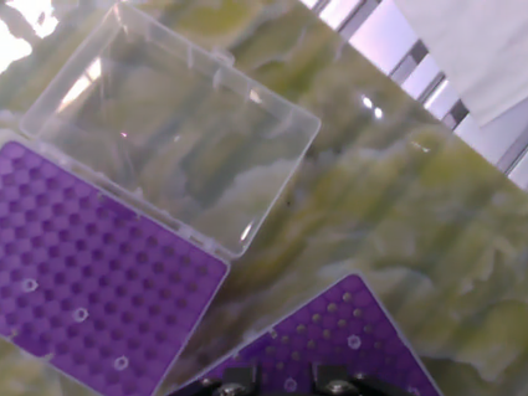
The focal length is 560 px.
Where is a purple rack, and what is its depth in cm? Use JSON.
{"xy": [56, 266], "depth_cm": 26.0}
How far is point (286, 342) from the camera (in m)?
0.263
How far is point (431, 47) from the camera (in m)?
0.319
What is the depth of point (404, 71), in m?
0.319
